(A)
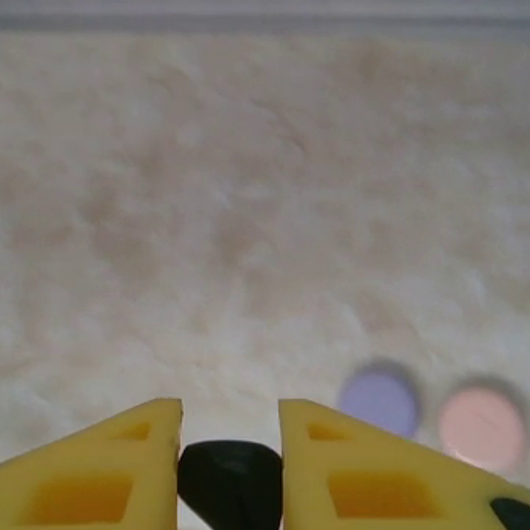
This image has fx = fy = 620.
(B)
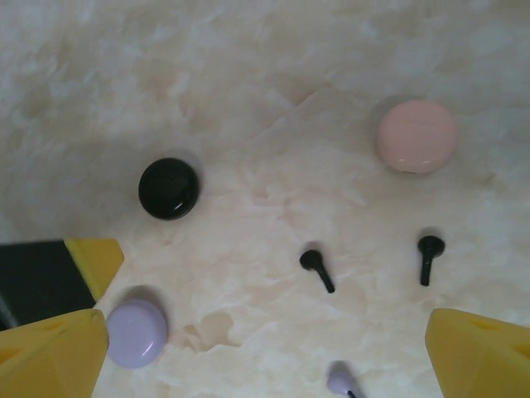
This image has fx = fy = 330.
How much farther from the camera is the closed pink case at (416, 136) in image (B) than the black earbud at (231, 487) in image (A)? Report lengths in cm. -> 11.9 cm
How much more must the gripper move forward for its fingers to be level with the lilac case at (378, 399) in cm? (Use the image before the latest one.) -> 22.0 cm
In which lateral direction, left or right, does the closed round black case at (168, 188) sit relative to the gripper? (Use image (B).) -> left
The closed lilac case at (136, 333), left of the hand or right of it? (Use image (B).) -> left
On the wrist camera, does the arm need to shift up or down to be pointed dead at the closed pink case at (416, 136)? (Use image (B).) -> up
